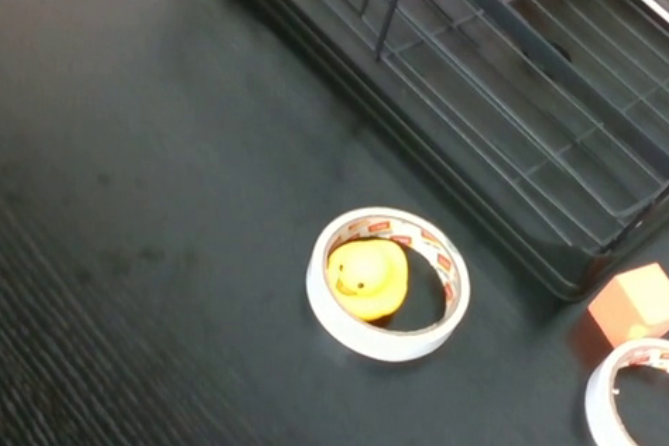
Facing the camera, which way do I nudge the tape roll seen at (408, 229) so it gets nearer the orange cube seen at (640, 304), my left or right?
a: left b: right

a: left

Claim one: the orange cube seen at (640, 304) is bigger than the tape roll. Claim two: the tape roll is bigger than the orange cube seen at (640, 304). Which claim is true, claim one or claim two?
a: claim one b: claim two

b: claim two

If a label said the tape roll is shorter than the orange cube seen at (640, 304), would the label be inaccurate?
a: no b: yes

b: yes

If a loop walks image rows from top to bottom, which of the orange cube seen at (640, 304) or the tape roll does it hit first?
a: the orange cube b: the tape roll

b: the tape roll

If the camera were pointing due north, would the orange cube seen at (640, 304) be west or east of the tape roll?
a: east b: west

a: east

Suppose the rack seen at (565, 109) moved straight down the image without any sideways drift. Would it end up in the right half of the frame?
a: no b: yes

b: yes

